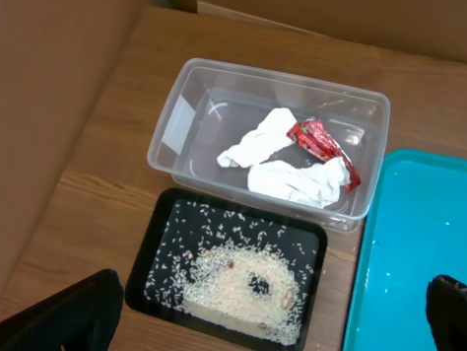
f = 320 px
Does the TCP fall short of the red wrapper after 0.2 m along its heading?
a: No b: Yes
b

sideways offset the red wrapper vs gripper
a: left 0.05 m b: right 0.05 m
b

